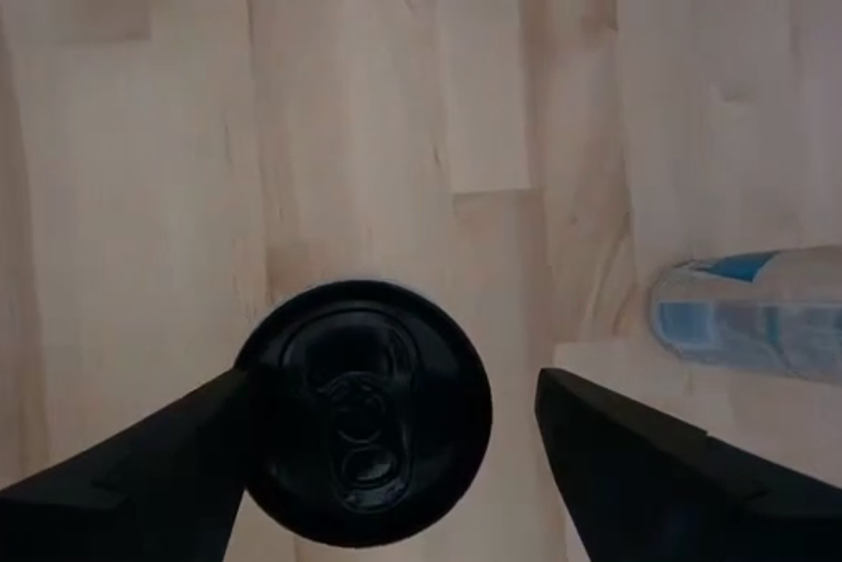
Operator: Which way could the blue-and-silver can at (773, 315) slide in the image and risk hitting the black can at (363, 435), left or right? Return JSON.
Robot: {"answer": "left"}
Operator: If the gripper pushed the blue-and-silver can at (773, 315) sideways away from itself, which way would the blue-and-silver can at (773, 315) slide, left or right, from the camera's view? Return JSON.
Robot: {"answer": "right"}
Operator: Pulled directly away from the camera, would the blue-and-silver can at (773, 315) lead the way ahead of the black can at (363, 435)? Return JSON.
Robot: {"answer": "yes"}
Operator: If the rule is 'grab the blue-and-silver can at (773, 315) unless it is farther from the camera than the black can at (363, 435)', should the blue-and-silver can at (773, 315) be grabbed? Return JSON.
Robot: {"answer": "no"}
